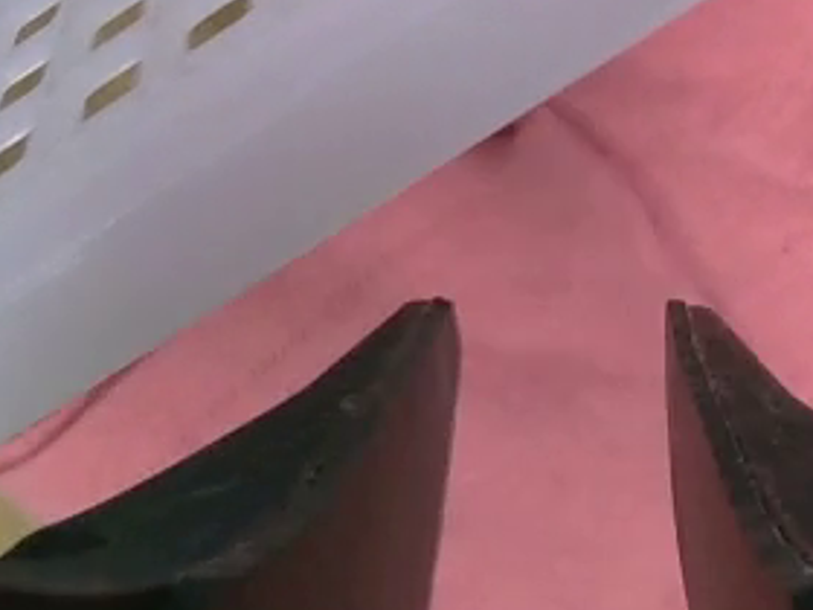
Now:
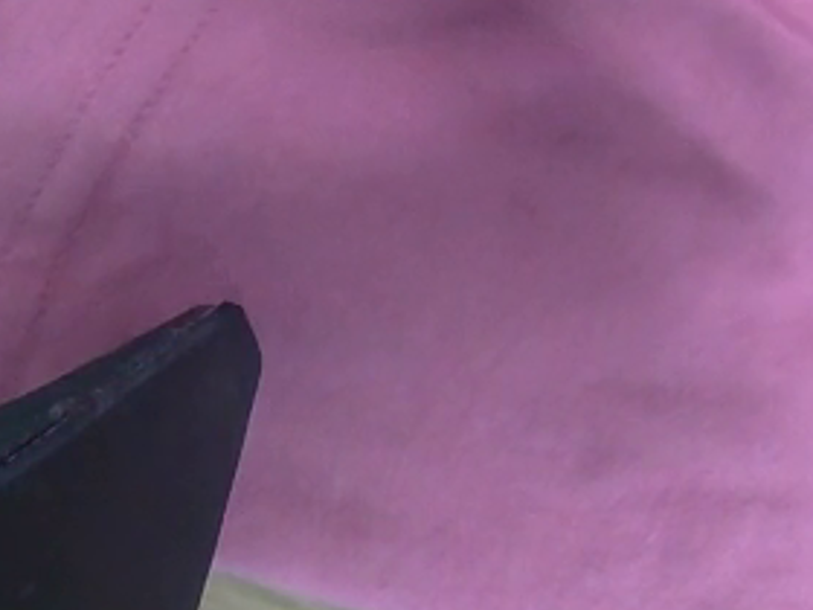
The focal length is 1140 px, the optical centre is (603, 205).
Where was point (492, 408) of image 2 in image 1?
[464, 597]
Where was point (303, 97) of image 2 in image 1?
hidden
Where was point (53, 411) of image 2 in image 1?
on the gripper
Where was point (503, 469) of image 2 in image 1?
out of view
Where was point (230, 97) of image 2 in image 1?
hidden
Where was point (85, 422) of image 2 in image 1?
on the gripper
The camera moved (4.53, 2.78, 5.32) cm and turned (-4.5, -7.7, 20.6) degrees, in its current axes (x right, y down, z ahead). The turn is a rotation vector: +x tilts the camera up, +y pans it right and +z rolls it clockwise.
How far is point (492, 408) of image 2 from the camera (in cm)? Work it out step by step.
Same point in image 1: (464, 597)
Lens distortion: small
With the camera's turn undone = (464, 597) rotated by (4.5, 7.7, -20.6) degrees = (744, 497)
Shift in x = 744 − 492 = 252 px
Pixels from centre = 744 − 603 = 141 px
Depth = (focal length × move right − pixels from centre × move ahead) ÷ shift = (1140 × 4.53 − 141 × 5.32) ÷ 252 = (5164.2 − 750.12) ÷ 252 = 4414.08 ÷ 252 = 17.5 cm
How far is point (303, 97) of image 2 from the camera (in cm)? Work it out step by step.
Same point in image 1: hidden, so can't triangulate
Depth ≈ 15.3 cm
